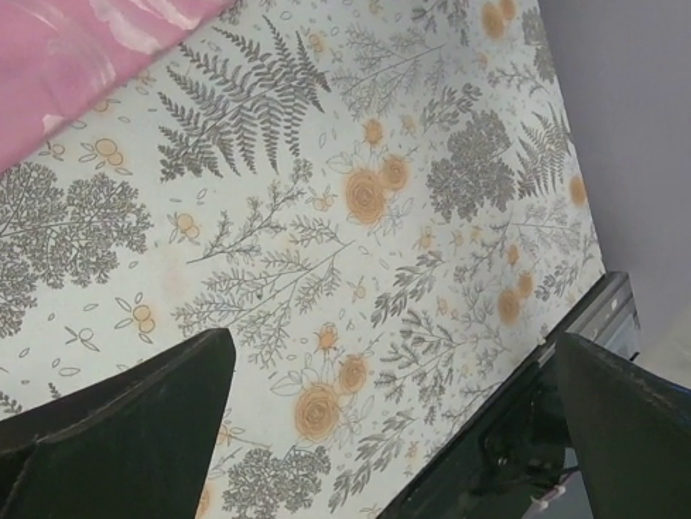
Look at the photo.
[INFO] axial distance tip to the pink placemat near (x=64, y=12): 8.1 inches
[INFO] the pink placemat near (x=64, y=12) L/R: Left
